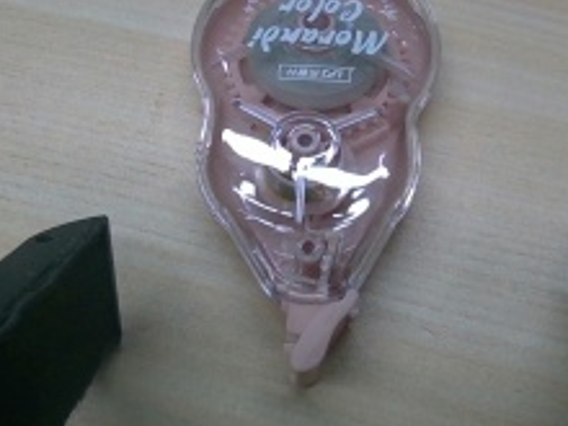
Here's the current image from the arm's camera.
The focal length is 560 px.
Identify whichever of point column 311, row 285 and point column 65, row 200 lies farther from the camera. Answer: point column 65, row 200
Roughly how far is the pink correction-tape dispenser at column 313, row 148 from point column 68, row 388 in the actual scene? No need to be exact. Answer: around 6 cm
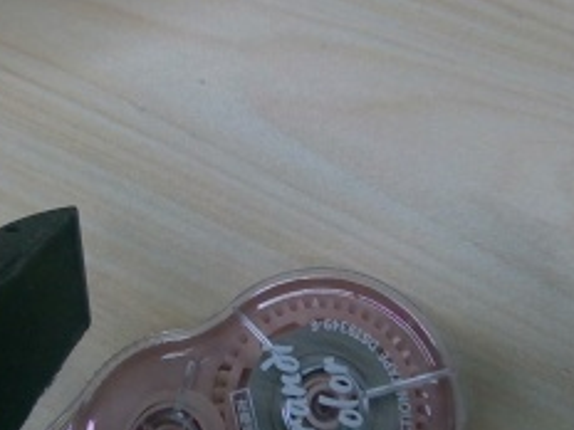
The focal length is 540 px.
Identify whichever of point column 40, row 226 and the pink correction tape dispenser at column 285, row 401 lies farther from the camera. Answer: the pink correction tape dispenser at column 285, row 401
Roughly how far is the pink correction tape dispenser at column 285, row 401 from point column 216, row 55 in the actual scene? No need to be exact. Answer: around 9 cm
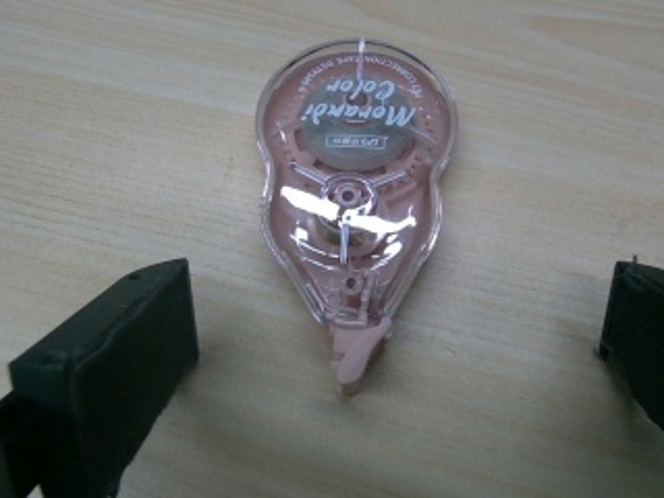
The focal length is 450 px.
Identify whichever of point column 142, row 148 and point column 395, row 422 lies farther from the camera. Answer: point column 142, row 148
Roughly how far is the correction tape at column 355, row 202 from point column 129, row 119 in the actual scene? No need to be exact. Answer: around 8 cm
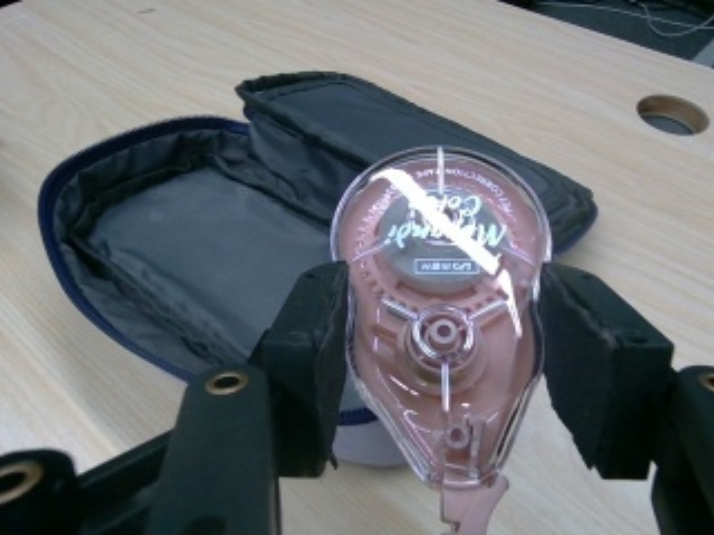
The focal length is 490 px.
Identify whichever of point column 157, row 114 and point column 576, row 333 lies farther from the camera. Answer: point column 157, row 114
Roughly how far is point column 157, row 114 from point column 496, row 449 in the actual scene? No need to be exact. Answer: around 35 cm
